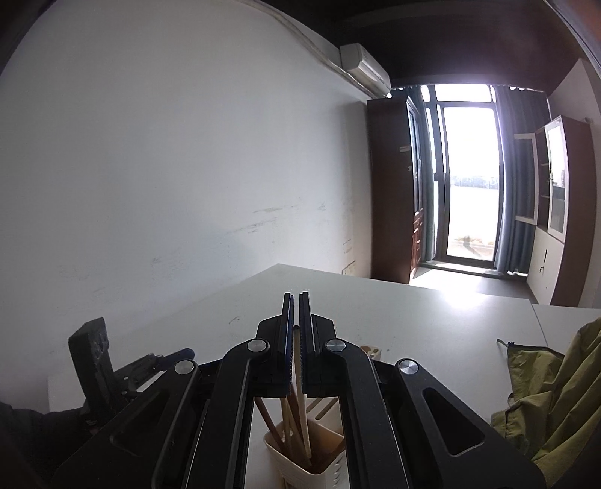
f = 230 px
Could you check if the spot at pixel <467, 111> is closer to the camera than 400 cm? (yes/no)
Yes
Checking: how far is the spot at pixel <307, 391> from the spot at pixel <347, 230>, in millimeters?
About 1823 mm
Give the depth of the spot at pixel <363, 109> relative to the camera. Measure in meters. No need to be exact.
About 1.92 m
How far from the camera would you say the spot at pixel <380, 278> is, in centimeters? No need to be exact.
About 234 cm
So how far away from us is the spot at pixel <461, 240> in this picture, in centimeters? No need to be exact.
About 261 cm
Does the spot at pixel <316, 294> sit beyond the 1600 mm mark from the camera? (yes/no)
No
